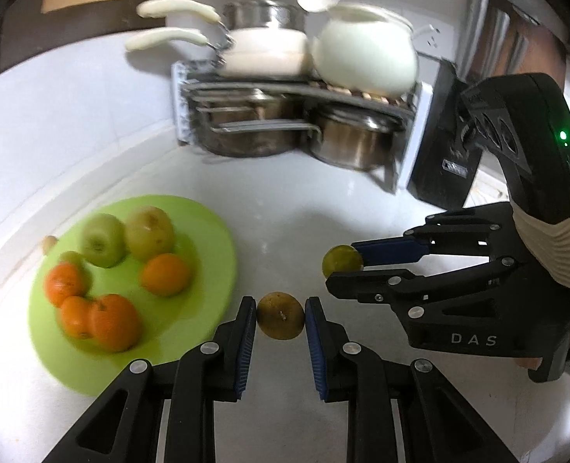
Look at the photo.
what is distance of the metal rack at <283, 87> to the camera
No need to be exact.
0.29 meters.

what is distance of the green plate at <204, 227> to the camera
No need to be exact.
0.22 meters.

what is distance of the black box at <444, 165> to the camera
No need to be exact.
0.28 meters.

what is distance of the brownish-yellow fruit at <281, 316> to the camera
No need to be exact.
0.12 meters.

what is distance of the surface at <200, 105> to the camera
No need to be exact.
0.33 meters.

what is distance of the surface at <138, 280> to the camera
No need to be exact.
0.18 meters.

